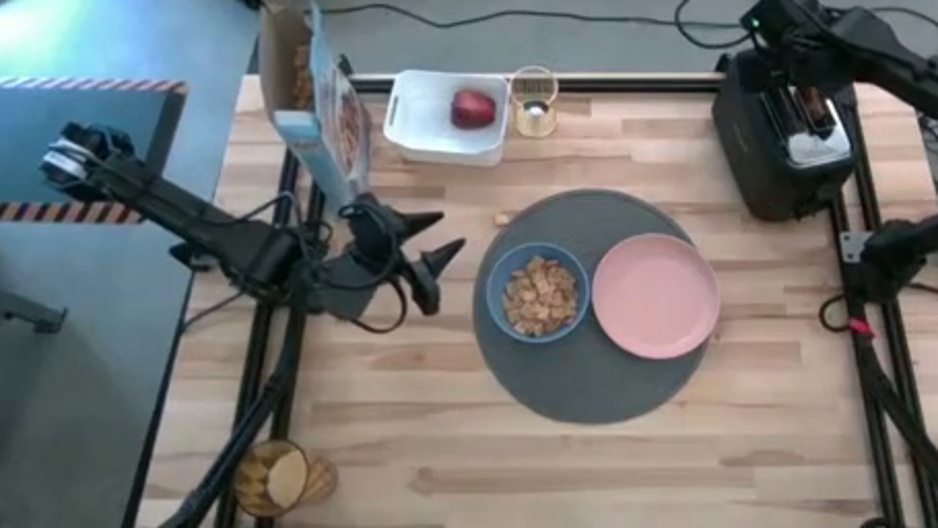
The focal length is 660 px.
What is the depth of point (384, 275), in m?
0.805
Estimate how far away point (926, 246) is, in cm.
83.8
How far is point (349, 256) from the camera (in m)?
0.795
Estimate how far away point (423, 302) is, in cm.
78.1
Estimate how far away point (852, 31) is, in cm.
72.9
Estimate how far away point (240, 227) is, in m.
0.742
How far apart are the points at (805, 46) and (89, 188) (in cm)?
82.0
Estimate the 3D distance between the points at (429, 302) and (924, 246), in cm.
62.8
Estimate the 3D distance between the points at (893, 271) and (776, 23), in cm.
38.4
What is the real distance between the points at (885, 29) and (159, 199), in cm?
82.3
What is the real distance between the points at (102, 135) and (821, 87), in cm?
84.8
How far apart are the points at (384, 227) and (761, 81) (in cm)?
54.7
